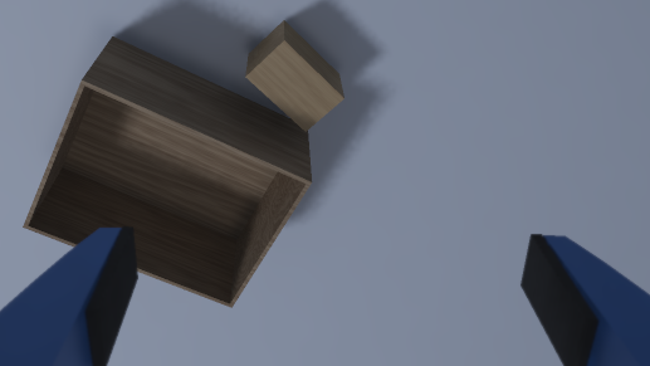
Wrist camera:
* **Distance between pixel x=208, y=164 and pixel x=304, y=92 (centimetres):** 8 centimeters
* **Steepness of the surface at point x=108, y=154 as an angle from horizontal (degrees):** 0 degrees
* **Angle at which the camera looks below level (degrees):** 57 degrees
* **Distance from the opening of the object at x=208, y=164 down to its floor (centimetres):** 6 centimeters
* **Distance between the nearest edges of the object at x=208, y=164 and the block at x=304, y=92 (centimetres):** 1 centimeter
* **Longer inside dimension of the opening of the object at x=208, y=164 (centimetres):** 11 centimeters
